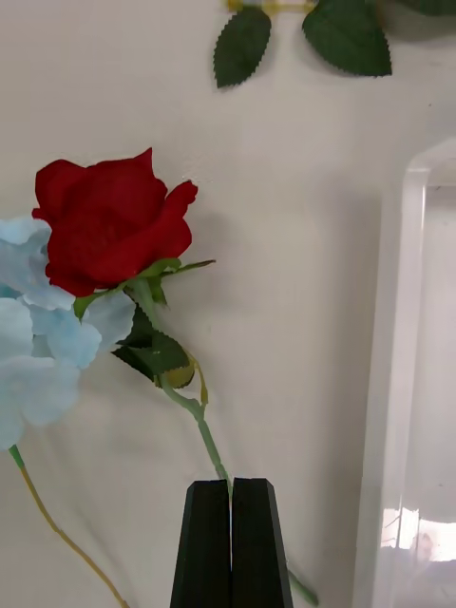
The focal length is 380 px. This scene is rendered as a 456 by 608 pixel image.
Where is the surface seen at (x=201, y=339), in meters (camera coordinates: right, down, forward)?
(-0.013, 0.022, 0.238)

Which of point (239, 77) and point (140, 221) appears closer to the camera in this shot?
point (140, 221)

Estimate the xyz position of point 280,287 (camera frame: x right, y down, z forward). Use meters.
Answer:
(0.035, -0.011, 0.230)

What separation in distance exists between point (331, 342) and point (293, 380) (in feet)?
0.110

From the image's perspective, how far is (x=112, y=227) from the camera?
17.4 centimetres

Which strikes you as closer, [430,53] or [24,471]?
[430,53]

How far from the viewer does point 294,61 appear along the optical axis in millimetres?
216

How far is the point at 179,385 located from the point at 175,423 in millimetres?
39

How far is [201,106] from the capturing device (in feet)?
0.735

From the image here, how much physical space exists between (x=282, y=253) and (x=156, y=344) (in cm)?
9.3

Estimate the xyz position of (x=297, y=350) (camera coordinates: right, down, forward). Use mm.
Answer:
(46, 28, 232)

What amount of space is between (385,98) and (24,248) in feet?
0.723

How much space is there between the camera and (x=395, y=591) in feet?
0.783

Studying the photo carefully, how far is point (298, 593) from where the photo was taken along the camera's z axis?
24.7cm

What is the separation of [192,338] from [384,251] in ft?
0.420

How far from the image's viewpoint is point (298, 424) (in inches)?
9.31

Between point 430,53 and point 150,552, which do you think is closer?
point 430,53

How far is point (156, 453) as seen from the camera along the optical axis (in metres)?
0.248

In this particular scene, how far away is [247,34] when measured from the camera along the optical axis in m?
0.214

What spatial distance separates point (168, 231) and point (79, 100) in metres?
0.123

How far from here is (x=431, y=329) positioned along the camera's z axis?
0.222m
